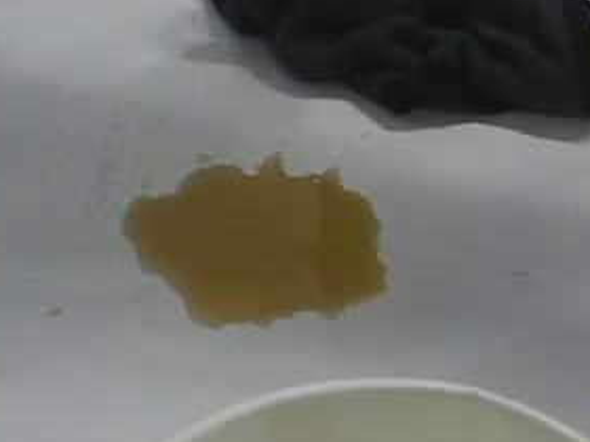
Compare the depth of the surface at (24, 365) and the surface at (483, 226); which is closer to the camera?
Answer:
The surface at (24, 365)
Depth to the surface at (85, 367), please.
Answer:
22.8 cm
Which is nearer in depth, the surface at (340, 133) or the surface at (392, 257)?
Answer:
The surface at (392, 257)
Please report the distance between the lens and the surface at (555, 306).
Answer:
24.8 cm
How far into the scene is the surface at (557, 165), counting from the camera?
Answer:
29.4 cm
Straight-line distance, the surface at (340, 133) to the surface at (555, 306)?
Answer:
8.4 cm
